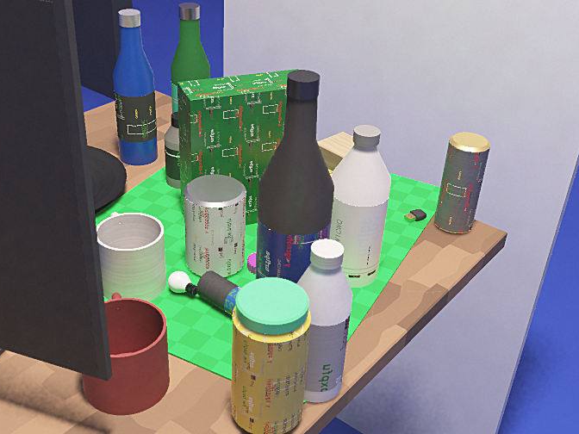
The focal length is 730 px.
**How far does the can at (461, 182) lie from the point of view of this shot (millimeters)? Format: JSON**
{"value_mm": 968}

**Is the spot at pixel (245, 38) more remote from the camera than the bottle at (294, 189)? Format: JSON**
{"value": true}

**Distance of the battery at (218, 291) from the lens (millimeters)? Format: JSON**
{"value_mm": 833}

